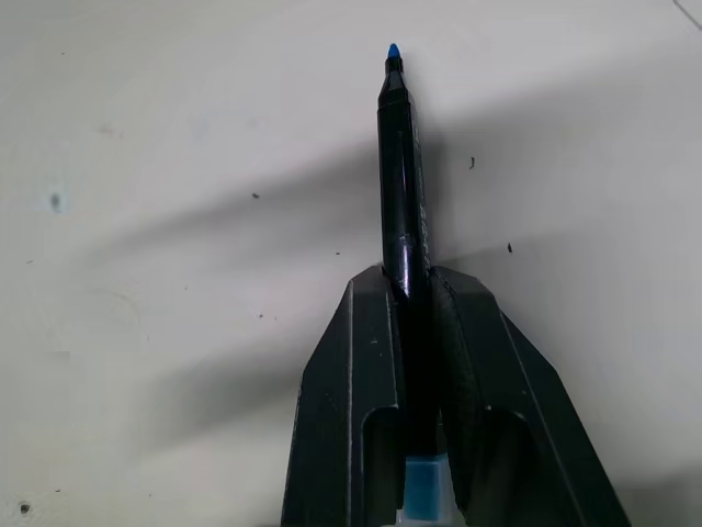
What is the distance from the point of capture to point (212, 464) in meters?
0.093

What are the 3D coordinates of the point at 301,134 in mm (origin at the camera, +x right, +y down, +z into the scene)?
(-12, -35, 118)

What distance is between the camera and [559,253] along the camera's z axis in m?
0.106

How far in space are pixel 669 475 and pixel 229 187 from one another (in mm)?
120

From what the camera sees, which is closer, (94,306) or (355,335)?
(355,335)

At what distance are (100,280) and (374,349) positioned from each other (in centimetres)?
7.6

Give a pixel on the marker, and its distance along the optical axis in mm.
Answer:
[403,165], 97 mm

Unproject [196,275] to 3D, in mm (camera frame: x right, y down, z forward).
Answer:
(-37, 3, 107)

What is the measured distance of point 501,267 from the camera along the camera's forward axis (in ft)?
0.340

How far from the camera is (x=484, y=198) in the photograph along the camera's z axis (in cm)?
10.9

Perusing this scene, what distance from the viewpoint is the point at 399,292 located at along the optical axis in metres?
0.092

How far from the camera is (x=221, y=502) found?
0.091 metres

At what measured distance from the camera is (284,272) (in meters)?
0.106

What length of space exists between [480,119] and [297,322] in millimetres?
72

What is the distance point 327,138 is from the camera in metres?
0.116
